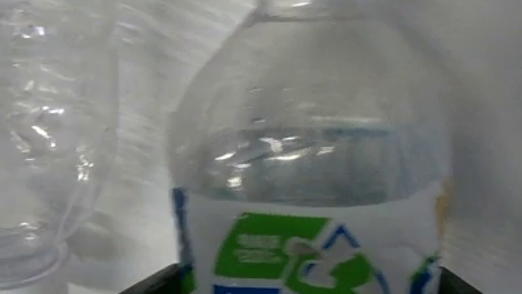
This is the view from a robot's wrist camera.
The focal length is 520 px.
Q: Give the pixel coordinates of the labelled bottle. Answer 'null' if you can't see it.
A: column 308, row 164
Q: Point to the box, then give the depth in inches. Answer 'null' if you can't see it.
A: null
